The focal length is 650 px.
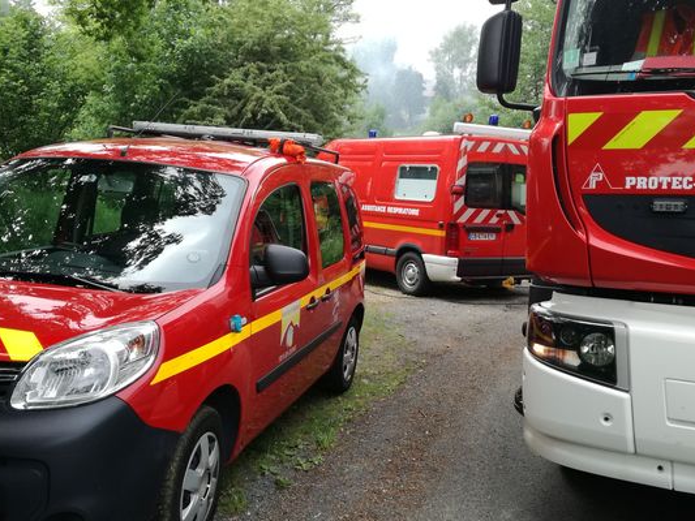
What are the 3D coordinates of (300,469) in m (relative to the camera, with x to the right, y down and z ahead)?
(-0.27, 1.20, 3.71)

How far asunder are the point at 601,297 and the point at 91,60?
45.7 feet

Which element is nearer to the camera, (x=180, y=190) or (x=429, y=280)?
(x=180, y=190)

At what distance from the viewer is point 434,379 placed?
5535 millimetres

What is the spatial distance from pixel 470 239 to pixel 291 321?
5989 mm

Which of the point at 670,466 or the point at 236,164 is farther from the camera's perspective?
the point at 236,164

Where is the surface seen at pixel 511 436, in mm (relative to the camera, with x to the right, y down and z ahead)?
(1101, 1184, 4310)

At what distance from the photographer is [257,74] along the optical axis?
643 inches

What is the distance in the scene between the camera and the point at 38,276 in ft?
9.55

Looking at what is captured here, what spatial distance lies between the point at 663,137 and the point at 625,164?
175 mm

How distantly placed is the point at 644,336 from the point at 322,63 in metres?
16.7

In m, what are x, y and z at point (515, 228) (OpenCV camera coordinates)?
(2.51, -0.48, 9.58)

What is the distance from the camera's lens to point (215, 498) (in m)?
2.94

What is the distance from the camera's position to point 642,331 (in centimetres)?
258

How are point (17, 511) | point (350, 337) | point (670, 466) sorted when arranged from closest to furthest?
point (17, 511)
point (670, 466)
point (350, 337)

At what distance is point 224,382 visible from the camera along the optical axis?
2865 mm

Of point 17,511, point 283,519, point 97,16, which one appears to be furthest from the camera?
point 97,16

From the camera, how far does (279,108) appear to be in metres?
15.9

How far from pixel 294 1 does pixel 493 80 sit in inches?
661

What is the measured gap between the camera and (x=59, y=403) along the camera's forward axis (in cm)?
219

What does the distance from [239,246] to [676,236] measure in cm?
193

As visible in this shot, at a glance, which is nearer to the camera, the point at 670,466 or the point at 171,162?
the point at 670,466

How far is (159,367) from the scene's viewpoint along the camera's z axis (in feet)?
7.90
